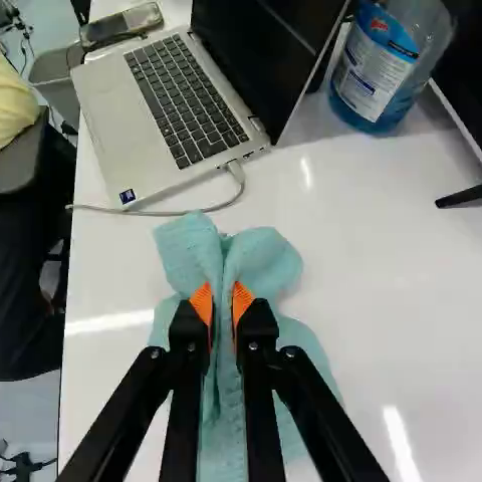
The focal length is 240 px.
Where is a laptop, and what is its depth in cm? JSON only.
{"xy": [112, 117], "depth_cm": 35.9}
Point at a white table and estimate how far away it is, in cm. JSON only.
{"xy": [412, 291], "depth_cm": 24.7}
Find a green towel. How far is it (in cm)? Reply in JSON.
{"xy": [267, 260], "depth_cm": 22.5}
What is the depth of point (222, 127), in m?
0.333
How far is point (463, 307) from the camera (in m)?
0.236
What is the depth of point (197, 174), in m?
0.310
